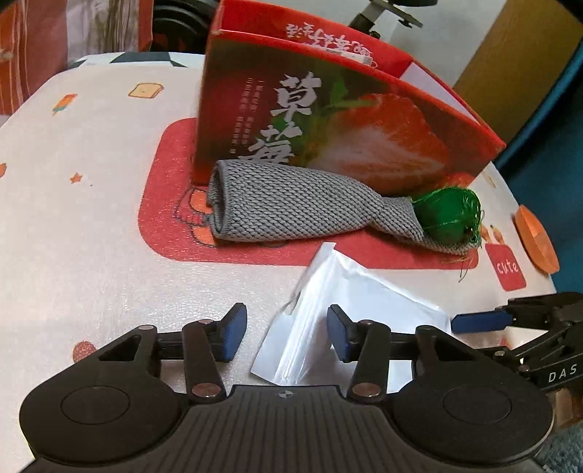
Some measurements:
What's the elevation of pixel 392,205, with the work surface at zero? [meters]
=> 0.029 m
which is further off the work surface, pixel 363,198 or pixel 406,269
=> pixel 363,198
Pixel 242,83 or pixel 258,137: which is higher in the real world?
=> pixel 242,83
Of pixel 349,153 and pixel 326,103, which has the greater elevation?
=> pixel 326,103
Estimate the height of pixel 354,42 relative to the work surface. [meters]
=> 0.107 m
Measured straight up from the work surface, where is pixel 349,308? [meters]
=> 0.000 m
